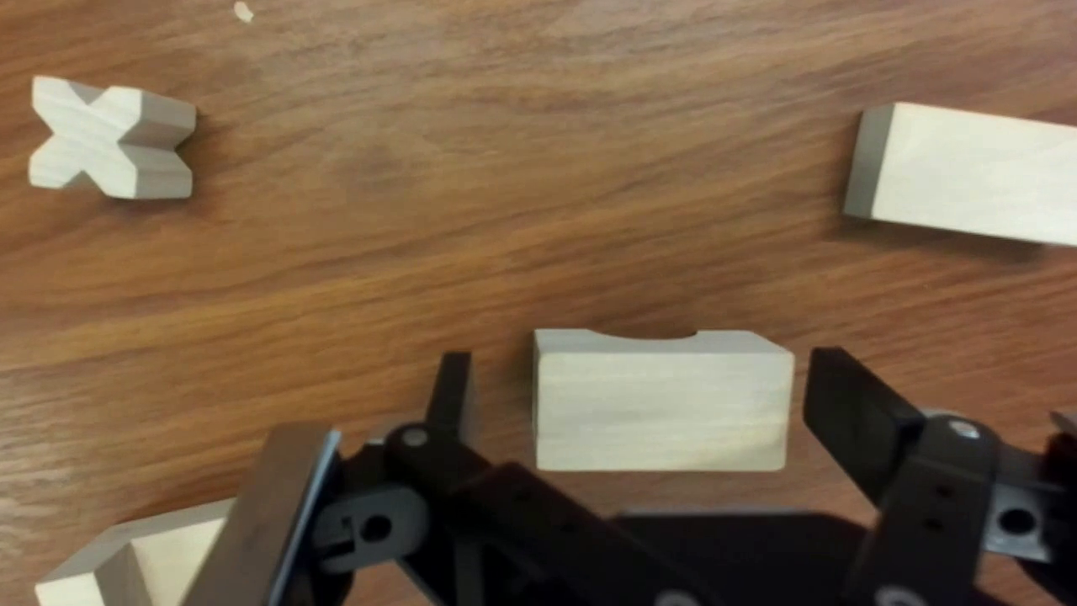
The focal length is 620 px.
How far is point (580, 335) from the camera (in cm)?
17.4
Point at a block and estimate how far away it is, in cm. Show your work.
Pixel: (661, 412)
Edges: (532, 400), (791, 400)
Size in pixels = 791 − 532 = 259 px
Physical size ≈ 6.4 cm
Depth = focal length × physical size / size in pixels = 620 × 6.4 / 259 = 15.3 cm
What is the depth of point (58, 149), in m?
0.14
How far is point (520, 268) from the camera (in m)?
0.18
